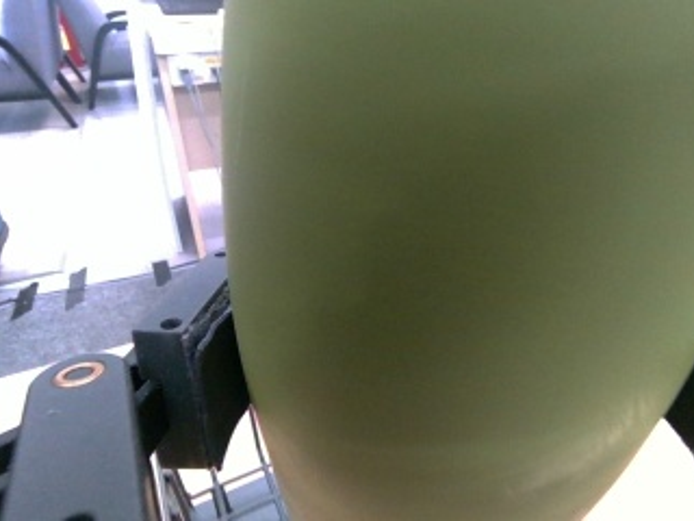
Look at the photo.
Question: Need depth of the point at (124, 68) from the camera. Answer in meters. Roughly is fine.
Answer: 2.9 meters

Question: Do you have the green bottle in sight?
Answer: yes

